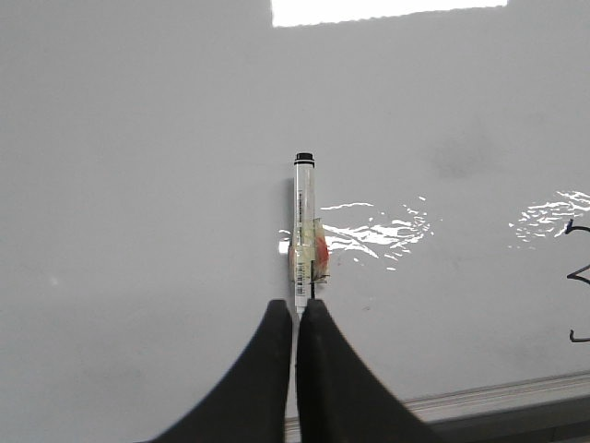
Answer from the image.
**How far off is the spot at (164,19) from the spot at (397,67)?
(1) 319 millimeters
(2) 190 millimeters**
2

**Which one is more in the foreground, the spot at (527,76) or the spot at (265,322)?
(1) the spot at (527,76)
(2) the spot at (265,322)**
2

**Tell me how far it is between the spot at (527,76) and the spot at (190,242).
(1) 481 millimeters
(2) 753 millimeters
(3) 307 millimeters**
3

